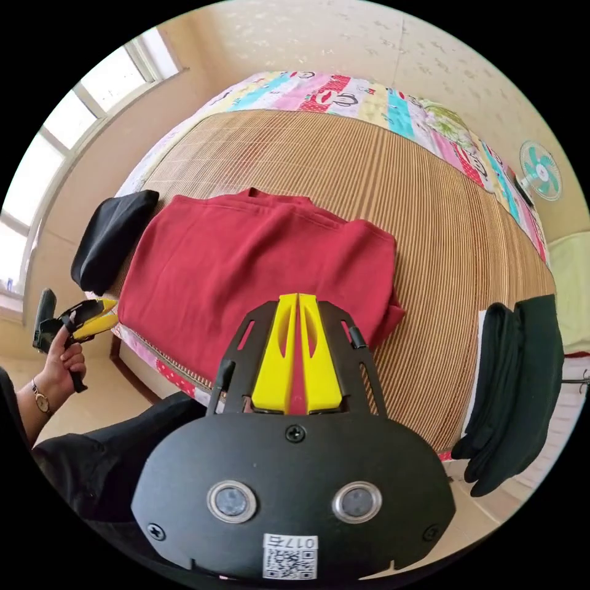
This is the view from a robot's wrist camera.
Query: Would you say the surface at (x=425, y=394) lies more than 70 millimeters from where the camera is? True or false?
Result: True
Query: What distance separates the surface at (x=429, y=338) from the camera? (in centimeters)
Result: 19.0 centimeters
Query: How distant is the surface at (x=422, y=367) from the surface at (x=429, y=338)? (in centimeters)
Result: 4.0 centimeters
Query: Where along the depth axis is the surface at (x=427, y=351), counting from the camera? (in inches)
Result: 7.4 inches
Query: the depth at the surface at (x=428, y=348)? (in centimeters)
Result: 18.8 centimeters
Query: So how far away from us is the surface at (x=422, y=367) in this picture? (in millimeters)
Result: 185 millimeters
